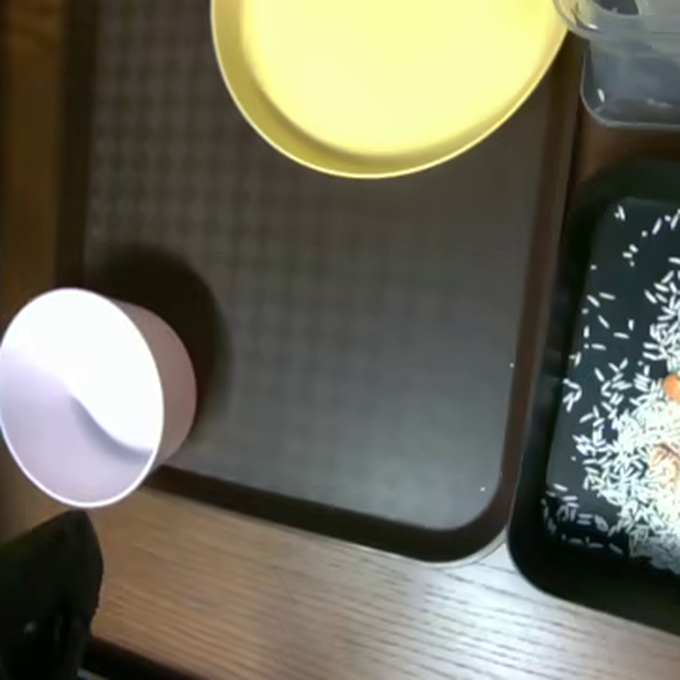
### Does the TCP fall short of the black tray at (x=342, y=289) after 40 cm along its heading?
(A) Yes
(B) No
(B)

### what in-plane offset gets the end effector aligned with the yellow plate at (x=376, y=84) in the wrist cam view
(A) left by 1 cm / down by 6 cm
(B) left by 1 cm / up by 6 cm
(B)

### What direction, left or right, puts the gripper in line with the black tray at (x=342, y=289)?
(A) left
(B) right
(A)

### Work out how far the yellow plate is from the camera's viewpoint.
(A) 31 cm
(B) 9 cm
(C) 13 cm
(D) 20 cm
(A)

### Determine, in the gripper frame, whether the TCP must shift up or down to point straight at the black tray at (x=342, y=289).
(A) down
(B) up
(A)

